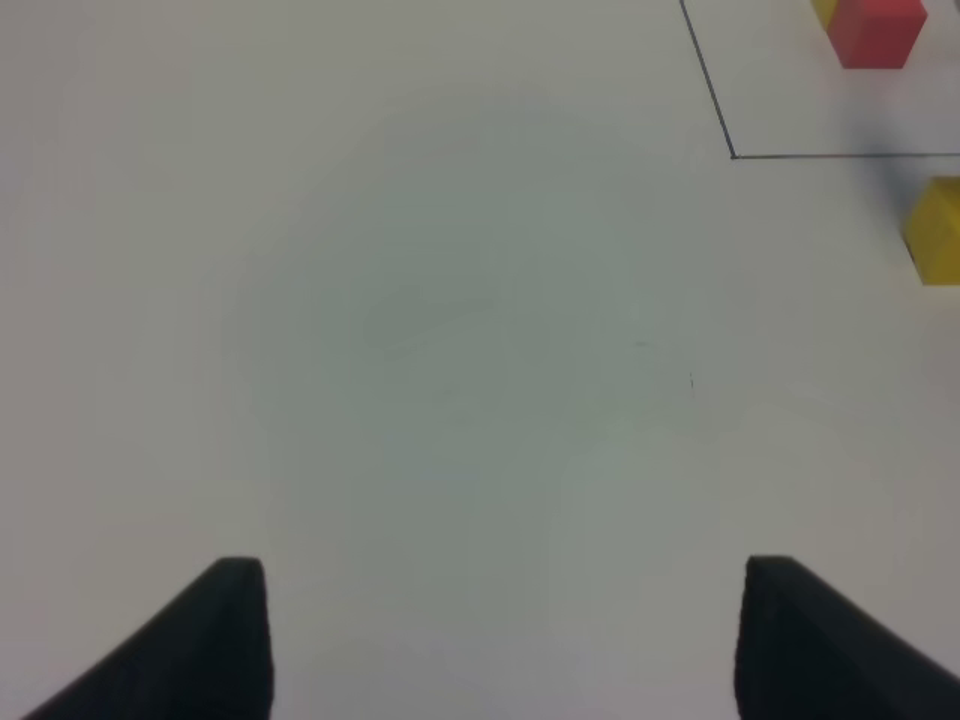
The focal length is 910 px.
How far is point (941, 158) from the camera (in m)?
0.52
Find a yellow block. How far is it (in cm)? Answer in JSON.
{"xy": [932, 233], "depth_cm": 45.9}
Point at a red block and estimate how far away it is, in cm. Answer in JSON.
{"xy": [872, 33], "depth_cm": 54.6}
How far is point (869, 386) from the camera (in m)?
0.42
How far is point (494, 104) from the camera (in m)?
0.53
